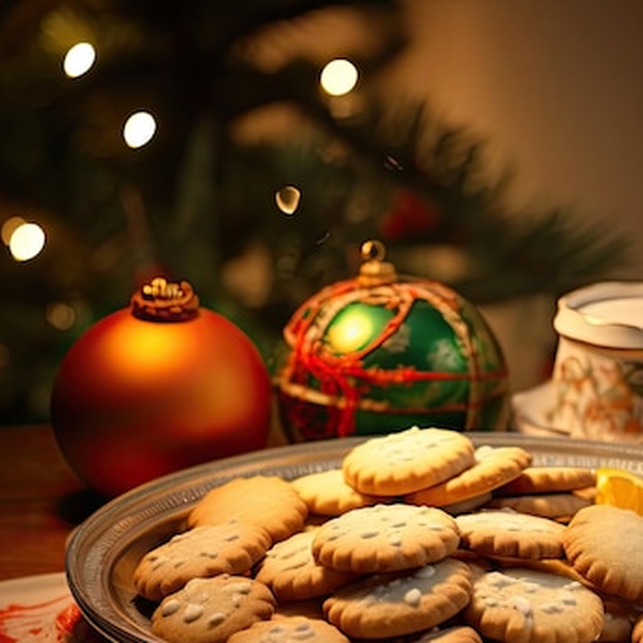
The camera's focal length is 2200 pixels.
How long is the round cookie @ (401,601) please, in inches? 2.3 inches
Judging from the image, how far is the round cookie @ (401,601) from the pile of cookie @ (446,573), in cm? 2.7 centimetres
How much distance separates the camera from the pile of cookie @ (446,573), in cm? 89.6 centimetres
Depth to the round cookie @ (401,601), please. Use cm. 87.7 centimetres
